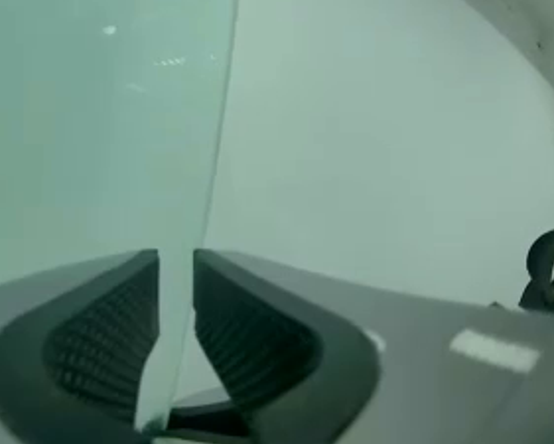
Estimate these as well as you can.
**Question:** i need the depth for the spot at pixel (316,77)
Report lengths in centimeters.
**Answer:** 79.5

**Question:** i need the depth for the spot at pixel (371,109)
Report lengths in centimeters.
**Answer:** 92.0

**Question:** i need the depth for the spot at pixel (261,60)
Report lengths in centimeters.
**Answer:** 69.9

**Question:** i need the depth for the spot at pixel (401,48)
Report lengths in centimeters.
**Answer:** 98.9

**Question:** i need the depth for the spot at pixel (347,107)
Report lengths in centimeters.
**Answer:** 86.7

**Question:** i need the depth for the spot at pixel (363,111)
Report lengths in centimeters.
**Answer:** 90.2

